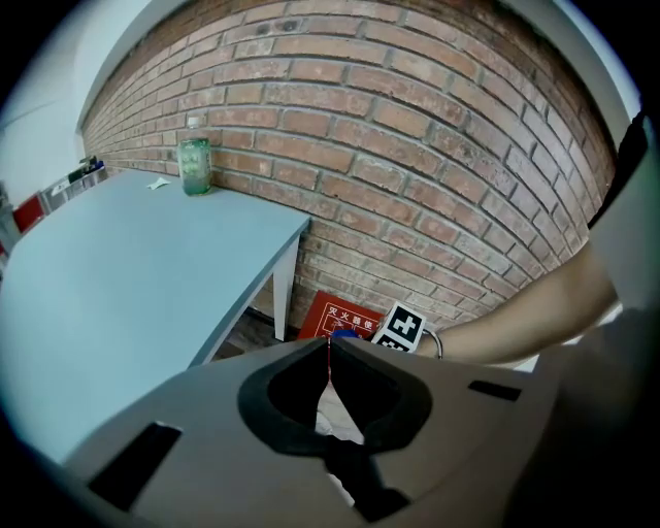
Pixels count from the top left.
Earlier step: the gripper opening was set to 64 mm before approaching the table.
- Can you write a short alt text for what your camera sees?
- A gripper points toward a red box with white Chinese writing beside a table and a brick wall.
- How far from the red fire extinguisher box at (333, 314) is point (306, 201) (centimetres)? Say it as you would aloud.
- Thirty-three centimetres
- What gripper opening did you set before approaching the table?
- 64 mm
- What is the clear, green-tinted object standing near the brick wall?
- A bottle
- what depth is point (339, 230) at
I need it in centimetres. Say it as you would aloud.
- Forty-one centimetres
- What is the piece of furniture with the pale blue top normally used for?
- Putting things on
